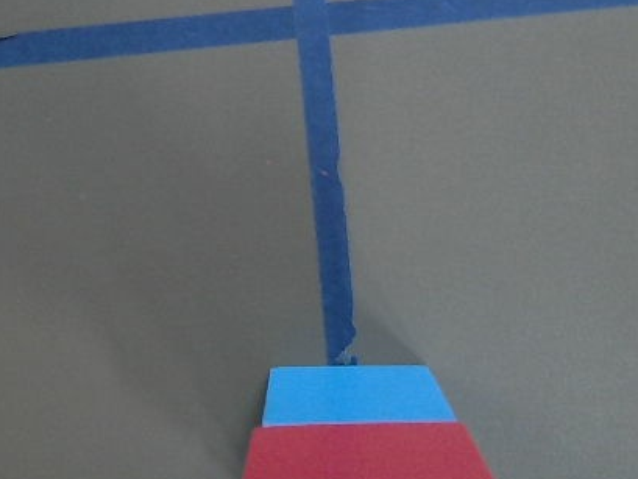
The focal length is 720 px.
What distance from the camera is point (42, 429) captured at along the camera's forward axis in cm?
23.6

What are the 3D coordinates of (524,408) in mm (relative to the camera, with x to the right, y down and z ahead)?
(66, 54, 236)

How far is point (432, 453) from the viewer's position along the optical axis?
0.542 ft

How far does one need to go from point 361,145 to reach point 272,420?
0.087 meters

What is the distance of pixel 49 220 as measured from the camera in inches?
8.87

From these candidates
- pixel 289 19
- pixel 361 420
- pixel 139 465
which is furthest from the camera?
pixel 139 465

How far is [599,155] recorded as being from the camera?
0.736ft

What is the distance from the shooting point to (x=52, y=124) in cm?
22.1

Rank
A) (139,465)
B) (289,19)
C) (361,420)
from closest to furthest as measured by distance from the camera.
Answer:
(361,420)
(289,19)
(139,465)

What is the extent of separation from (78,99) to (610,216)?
16.9cm

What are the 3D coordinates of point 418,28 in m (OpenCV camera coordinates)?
(0.031, -0.064, 0.218)

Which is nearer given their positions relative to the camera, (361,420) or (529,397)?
(361,420)

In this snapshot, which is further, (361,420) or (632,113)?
(632,113)

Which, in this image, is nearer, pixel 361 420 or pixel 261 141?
pixel 361 420

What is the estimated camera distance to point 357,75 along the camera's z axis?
220 millimetres

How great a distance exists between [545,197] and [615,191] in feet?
0.072

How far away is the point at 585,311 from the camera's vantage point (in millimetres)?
232

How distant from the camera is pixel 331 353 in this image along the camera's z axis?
0.764 ft

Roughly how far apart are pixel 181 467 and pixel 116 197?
0.089 m

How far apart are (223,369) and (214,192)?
2.22 inches

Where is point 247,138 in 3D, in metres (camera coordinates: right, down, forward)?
(-0.022, -0.031, 0.222)

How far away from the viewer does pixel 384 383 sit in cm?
21.4

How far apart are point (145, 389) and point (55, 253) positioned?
5.2 centimetres
